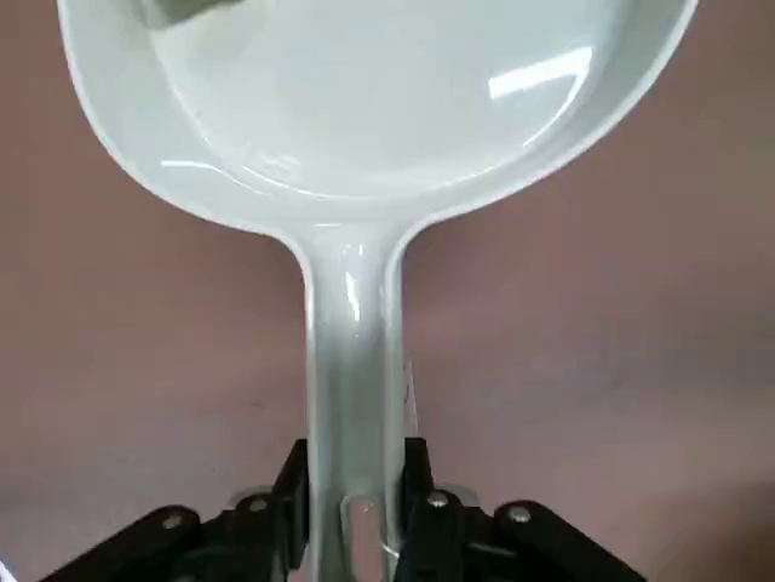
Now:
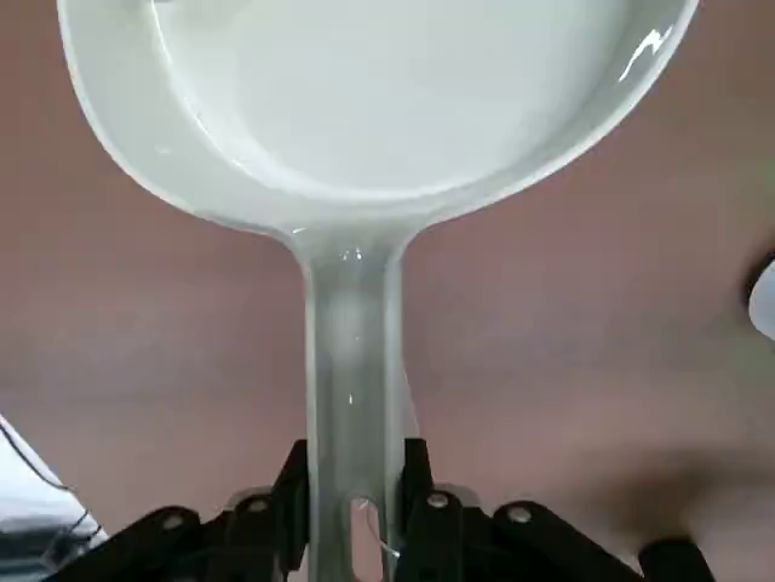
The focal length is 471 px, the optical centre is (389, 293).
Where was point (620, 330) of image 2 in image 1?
[677, 345]
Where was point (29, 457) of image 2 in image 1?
out of view
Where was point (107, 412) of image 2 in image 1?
[106, 523]
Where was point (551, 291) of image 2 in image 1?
[593, 309]
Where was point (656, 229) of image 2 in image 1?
[694, 223]
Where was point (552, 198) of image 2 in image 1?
[577, 203]
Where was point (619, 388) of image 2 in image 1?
[688, 417]
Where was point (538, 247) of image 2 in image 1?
[570, 260]
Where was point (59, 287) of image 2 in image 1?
[55, 373]
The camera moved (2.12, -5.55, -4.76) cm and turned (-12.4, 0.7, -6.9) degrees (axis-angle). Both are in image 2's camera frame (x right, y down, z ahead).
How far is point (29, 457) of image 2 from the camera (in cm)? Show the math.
In image 1: out of view, so can't triangulate
Depth ~ 68.8 cm
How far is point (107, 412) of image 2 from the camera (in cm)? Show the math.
In image 1: (106, 523)
Lens distortion: small
Corrected for the turn = (106, 523) rotated by (12.4, -0.7, 6.9) degrees = (100, 376)
Parallax in y = 376 - 412 = -36 px
Pixels from centre = 376 - 293 = 83 px
Depth = (focal length * move down - pixels from centre * move ahead) / parallax = (471 * (-5.55) - 83 * (-4.76)) / (-36) = (-2614.05 - (-395.08)) / (-36) = -2218.97 / (-36) = 61.6 cm
